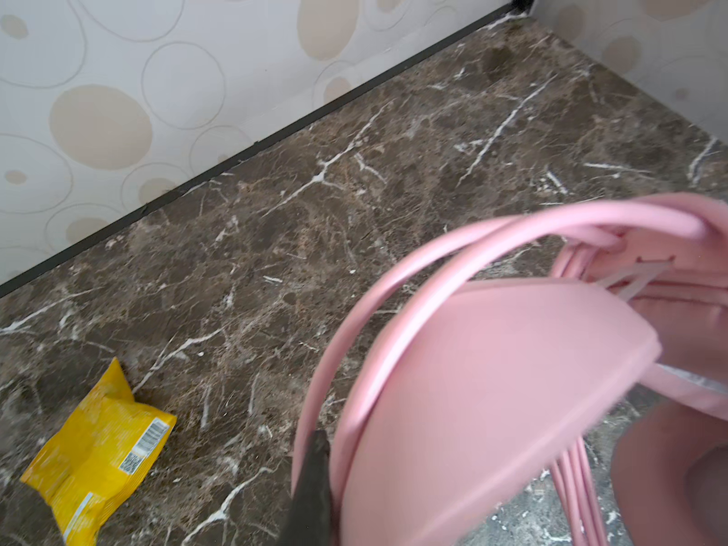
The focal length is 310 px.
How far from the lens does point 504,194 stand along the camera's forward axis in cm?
44.2

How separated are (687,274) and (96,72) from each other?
488 mm

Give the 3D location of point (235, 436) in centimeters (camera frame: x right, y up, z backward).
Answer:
(-14.1, -16.5, -31.9)

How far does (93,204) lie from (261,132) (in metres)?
0.266

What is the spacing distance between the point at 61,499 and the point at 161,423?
93mm

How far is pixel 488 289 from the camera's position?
0.080m

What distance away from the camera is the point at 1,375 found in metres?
0.332

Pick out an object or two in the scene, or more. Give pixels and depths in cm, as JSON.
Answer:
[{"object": "yellow snack packet", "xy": [98, 454], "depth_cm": 25.7}, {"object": "headband", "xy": [471, 378], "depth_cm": 6.6}]

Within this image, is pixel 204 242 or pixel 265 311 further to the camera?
pixel 204 242

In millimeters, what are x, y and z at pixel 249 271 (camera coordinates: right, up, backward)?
(-152, 2, -389)

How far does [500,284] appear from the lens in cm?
8.2

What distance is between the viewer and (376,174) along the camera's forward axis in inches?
17.77

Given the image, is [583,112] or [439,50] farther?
[439,50]

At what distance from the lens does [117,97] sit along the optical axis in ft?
1.110

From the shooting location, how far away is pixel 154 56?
1.101 ft

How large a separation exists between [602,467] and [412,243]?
0.288 m

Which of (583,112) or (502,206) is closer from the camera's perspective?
(502,206)

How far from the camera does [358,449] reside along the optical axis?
67 millimetres
